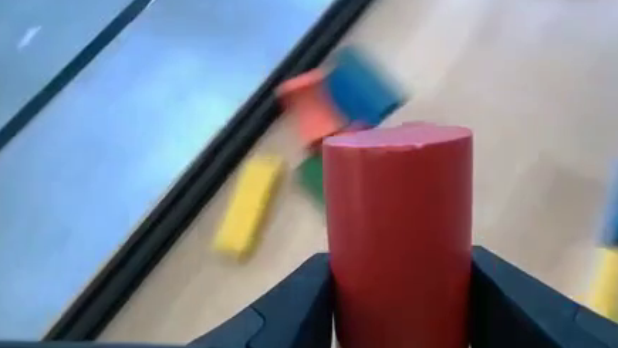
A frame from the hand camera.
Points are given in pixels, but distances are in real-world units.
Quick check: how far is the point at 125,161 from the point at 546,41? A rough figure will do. 1242 mm
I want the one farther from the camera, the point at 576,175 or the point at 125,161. the point at 125,161
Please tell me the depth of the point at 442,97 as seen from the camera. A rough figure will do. 375 mm
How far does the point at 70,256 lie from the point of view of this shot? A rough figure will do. 1268 mm
